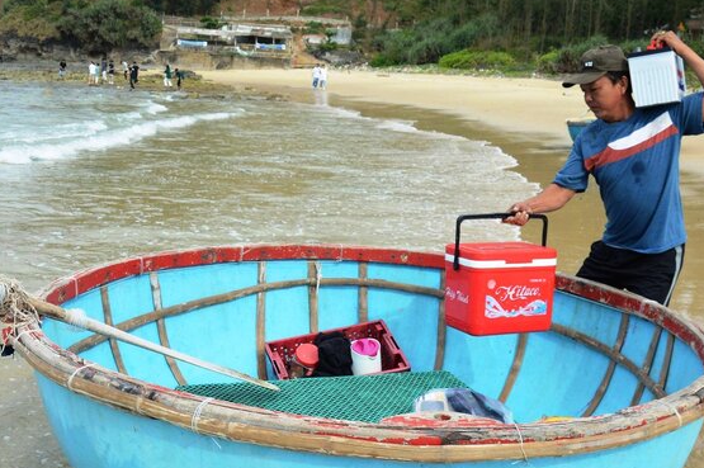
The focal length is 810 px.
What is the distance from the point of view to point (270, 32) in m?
76.8

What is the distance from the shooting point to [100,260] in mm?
7859

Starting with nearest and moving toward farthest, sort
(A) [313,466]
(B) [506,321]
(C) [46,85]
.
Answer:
(A) [313,466] → (B) [506,321] → (C) [46,85]

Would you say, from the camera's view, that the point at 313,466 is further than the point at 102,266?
No

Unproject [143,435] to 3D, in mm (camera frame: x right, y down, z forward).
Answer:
(-671, 651, 2603)

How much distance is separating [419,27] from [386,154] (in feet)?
215

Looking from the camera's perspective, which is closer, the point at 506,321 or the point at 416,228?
the point at 506,321

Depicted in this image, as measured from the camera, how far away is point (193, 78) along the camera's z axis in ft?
176

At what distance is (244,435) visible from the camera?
2344 millimetres

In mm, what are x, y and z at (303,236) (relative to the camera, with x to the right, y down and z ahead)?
(-535, 32, 9069)

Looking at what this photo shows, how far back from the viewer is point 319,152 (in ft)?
57.1

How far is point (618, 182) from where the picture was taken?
3909 mm

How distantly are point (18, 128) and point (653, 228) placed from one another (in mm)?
20812

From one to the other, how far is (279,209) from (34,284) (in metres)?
4.33

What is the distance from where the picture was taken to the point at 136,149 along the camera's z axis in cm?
1816

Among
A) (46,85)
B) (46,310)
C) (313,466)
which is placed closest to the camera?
(313,466)

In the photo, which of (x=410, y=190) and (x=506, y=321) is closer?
(x=506, y=321)

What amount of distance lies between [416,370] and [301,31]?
78.0 meters

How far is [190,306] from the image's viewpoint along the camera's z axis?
14.5 feet

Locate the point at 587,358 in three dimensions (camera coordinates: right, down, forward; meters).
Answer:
(1.20, 0.63, 4.09)

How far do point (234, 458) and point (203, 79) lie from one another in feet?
182

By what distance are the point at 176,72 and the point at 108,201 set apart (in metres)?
42.8

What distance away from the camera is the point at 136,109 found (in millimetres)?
30189
